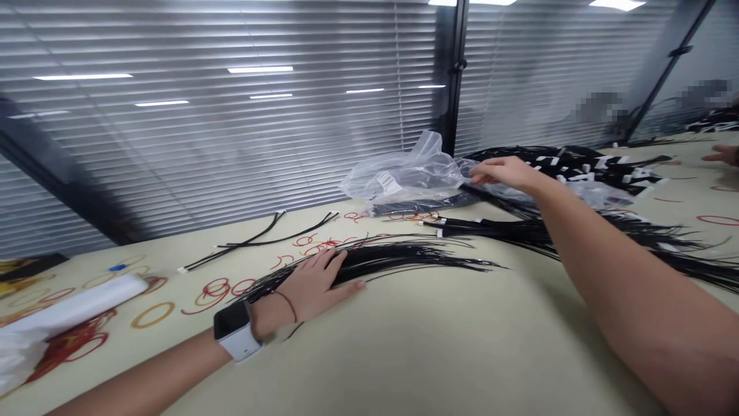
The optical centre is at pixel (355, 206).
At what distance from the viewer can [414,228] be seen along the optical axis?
381 mm

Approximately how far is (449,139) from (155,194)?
3.036ft

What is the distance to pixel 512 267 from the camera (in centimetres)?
25.2

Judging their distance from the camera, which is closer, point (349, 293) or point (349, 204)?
point (349, 293)

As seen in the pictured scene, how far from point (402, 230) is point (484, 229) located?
0.15 metres

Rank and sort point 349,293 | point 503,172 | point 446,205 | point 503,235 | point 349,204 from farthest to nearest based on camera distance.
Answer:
point 349,204
point 446,205
point 503,235
point 503,172
point 349,293

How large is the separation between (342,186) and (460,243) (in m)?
0.33

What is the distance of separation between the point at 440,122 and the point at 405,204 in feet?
1.38

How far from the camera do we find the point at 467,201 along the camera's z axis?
432 mm

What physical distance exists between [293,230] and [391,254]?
259 mm

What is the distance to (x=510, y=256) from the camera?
0.27 meters

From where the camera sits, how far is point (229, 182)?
1.803ft

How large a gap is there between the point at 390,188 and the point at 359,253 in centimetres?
23.2

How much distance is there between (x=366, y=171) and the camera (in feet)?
1.69

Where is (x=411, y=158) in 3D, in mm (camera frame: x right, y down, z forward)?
(132, -151, 428)

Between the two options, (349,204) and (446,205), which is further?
(349,204)

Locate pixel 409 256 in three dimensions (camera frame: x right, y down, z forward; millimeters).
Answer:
(88, 106, 294)

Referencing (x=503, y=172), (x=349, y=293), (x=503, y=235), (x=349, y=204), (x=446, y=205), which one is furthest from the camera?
(x=349, y=204)

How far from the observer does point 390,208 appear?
460 mm

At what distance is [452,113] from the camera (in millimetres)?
572

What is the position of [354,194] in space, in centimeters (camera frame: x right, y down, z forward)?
(-0.3, -4.8, 55.7)

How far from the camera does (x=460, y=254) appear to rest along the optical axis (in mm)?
289
